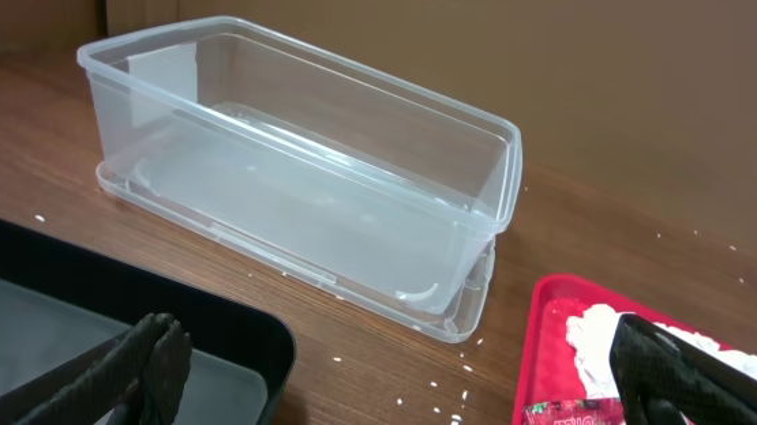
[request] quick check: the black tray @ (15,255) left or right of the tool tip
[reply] left
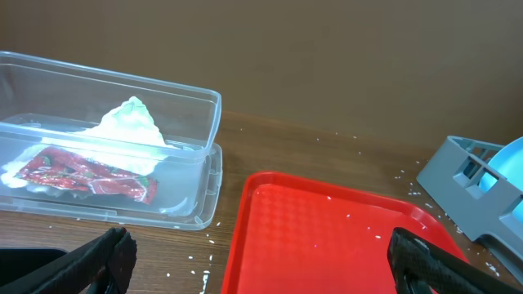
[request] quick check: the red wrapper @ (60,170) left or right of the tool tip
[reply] left
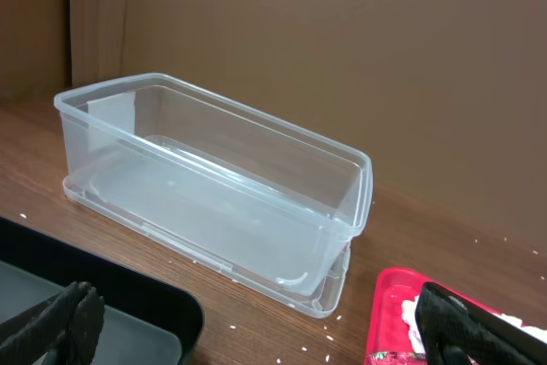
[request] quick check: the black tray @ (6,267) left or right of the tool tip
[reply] left
